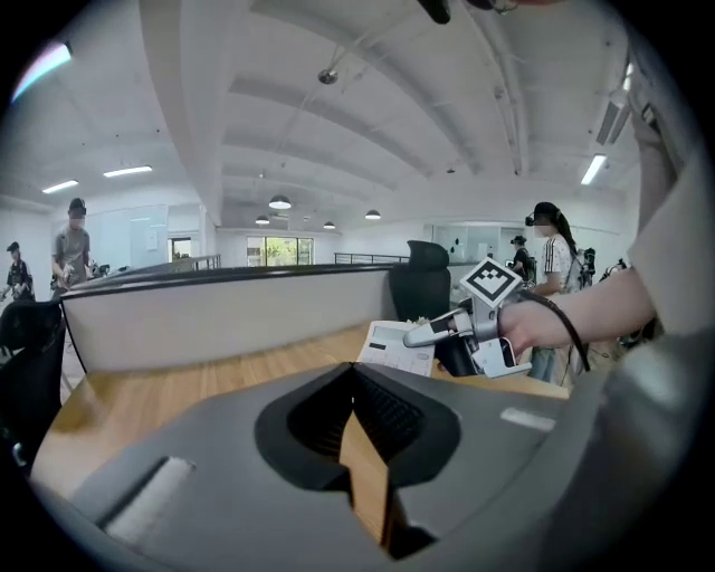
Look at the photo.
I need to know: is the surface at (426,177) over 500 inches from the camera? No.
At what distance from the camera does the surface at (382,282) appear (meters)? 0.859 meters.
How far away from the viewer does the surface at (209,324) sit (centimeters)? 40.9 centimeters.
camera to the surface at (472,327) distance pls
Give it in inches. 7.8 inches.
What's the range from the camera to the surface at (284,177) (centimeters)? 456.4 centimeters.
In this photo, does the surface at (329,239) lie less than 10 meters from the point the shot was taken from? Yes.
